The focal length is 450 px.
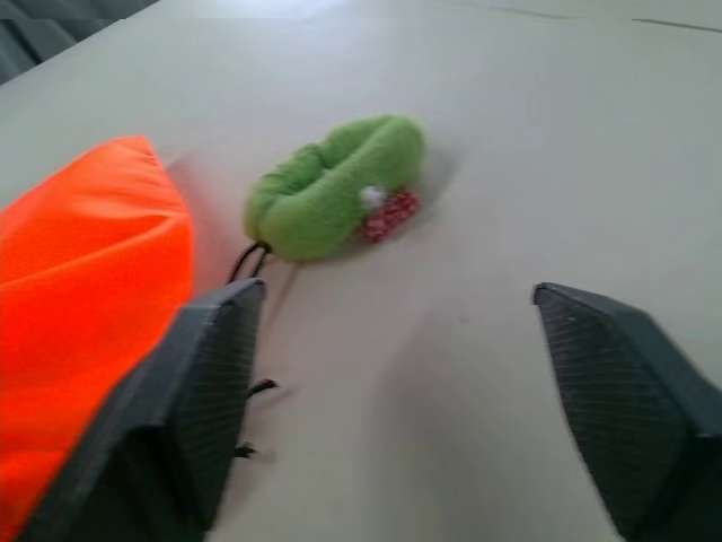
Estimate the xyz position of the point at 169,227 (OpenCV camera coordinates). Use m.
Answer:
(-0.070, -0.016, 0.166)

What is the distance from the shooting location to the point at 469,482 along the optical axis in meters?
0.097

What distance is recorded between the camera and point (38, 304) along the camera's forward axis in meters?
0.139

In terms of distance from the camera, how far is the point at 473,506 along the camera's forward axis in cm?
9.3

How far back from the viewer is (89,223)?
0.166 m

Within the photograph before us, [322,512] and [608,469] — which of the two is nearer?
[608,469]

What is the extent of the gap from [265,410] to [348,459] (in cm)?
3.1

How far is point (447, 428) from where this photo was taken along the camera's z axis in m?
0.109

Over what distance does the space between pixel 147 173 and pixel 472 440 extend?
0.576ft

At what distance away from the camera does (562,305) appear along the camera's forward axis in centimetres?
9.0

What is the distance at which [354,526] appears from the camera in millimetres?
102

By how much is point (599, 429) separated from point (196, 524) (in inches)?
2.64

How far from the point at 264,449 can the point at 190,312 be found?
2.50 inches

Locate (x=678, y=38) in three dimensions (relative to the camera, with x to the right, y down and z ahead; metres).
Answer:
(0.137, -0.099, 0.188)

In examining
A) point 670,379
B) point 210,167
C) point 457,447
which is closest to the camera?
point 670,379

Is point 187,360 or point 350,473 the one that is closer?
point 187,360

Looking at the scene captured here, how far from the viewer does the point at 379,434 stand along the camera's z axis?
11.6 centimetres

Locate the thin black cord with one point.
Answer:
(264,247)
